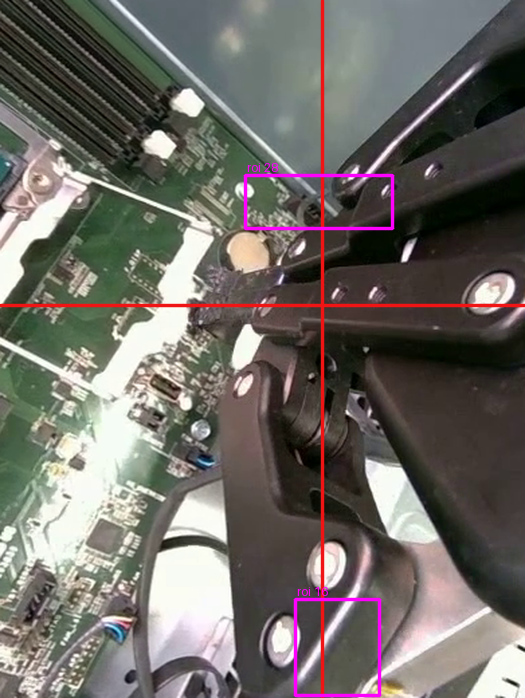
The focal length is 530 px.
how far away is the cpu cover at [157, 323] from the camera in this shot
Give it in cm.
Roughly 15.8 centimetres.
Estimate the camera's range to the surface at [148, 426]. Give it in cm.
Roughly 20.4 centimetres.
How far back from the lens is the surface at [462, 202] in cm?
Roughly 8.0 centimetres.
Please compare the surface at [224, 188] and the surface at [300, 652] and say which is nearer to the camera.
The surface at [300, 652].
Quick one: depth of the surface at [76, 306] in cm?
Roughly 19.1 centimetres.
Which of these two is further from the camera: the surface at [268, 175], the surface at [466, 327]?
The surface at [268, 175].
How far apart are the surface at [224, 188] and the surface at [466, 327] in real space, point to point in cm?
Roughly 17.5 centimetres.
